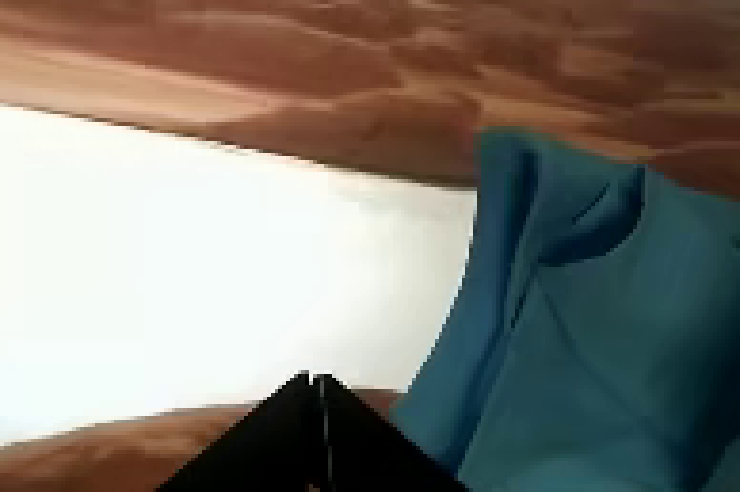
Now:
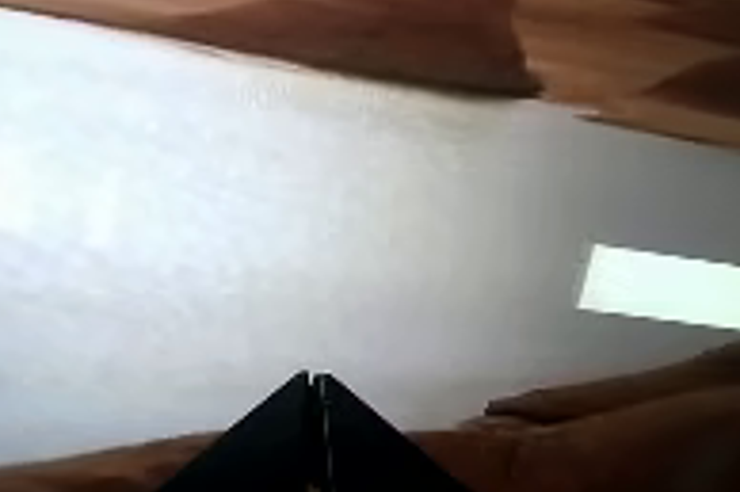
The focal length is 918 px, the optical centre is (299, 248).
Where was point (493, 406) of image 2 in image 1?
hidden
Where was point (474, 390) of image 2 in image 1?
hidden
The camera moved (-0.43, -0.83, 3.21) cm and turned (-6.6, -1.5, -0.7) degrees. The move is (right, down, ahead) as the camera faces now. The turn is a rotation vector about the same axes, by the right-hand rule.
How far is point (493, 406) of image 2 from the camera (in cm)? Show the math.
Match in image 1: hidden, so can't triangulate
Estimated depth ≈ 45.5 cm
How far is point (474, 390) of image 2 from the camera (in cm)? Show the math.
Match in image 1: hidden, so can't triangulate
Estimated depth ≈ 45.3 cm
